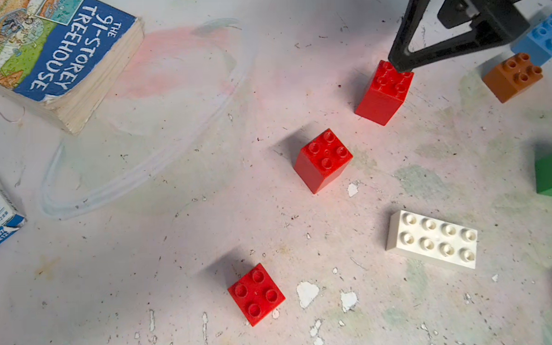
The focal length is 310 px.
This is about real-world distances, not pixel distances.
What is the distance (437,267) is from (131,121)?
12.25 inches

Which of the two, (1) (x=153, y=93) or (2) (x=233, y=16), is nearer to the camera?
(1) (x=153, y=93)

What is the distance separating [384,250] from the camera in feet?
0.923

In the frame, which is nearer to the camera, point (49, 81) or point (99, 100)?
point (49, 81)

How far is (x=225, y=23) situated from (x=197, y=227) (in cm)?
21.6

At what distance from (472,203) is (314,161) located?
155mm

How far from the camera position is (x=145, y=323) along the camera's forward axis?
239 mm

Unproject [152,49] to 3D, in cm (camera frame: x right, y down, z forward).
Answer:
(-13.5, -12.3, 33.2)

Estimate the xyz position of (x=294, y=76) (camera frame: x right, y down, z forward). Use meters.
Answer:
(0.017, -0.091, 0.336)

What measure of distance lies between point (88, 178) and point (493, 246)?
1.223 feet

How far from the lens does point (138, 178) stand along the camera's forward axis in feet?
0.922

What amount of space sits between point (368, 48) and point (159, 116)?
0.753ft

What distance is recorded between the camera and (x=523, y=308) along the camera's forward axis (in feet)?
0.911

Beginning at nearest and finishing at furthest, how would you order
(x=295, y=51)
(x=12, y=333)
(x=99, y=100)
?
1. (x=12, y=333)
2. (x=99, y=100)
3. (x=295, y=51)

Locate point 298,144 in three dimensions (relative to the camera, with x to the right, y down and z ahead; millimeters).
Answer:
(19, -23, 309)

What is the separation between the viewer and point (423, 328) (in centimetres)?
26.2

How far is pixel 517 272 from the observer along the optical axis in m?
0.288

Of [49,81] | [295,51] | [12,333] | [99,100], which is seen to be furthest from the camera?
[295,51]

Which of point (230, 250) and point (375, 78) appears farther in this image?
point (375, 78)

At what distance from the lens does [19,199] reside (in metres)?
0.262

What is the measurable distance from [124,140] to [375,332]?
280 mm

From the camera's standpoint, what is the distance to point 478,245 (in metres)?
0.292

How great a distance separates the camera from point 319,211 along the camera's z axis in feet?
0.943
